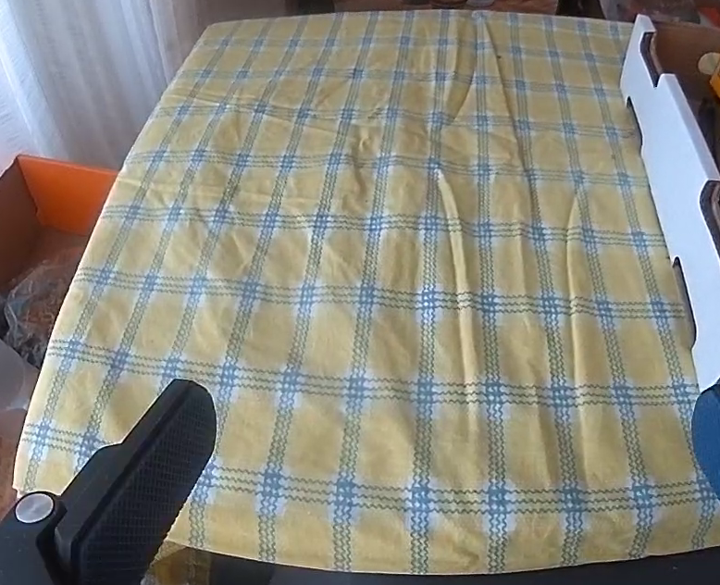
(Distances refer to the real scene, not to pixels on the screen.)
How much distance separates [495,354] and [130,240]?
20.6cm

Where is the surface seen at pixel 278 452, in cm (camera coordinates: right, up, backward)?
(-3.5, -6.6, -22.8)

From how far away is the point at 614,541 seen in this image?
194 mm

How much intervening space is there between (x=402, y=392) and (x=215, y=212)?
15.0 cm

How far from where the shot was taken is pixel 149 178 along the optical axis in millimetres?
333

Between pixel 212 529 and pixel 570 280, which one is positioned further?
pixel 570 280

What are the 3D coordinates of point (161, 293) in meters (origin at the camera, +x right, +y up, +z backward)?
(-0.102, -0.003, -0.282)

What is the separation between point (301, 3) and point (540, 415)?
788mm

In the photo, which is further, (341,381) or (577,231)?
(577,231)

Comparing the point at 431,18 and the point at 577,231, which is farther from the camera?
the point at 431,18

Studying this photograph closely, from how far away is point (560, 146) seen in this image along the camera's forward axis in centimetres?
32.8

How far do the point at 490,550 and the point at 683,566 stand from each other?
3.47 inches

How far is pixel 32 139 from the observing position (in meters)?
0.468

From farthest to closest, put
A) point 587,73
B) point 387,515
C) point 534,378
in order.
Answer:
point 587,73 → point 534,378 → point 387,515

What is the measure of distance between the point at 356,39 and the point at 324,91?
7.3cm

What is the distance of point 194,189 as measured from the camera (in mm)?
324

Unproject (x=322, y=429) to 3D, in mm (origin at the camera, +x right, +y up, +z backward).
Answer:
(-16, -56, -232)

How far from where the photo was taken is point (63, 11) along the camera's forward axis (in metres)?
0.412

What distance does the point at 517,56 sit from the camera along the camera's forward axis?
15.29 inches

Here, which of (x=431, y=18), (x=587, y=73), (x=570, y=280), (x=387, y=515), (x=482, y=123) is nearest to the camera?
(x=387, y=515)

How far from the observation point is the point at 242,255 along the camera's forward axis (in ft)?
0.961

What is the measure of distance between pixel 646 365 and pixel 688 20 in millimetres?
725

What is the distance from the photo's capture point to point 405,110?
35.4 centimetres
